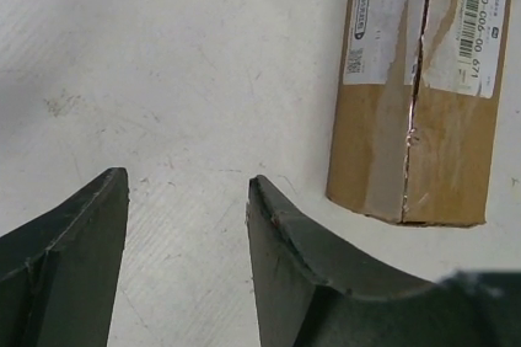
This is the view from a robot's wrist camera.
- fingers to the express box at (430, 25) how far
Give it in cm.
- 20.4 cm.
